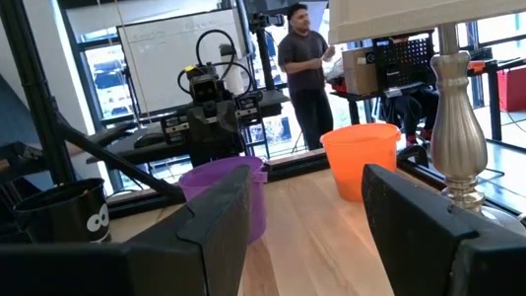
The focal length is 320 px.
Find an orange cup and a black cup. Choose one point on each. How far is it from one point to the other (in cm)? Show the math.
Orange cup: at (360, 145), depth ≈ 55.9 cm
Black cup: at (62, 215), depth ≈ 54.0 cm
Gap across the image ≈ 52.3 cm
Depth gap = 55.9 − 54.0 = 1.9 cm
Total distance = √(gap across the image² + depth gap²) = √(52.3² + 1.9²) = 52.3 cm
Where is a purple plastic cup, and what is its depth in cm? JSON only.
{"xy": [207, 175], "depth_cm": 59.2}
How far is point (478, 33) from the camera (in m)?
4.424
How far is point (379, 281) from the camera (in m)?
0.383
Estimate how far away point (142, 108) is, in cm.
318.0
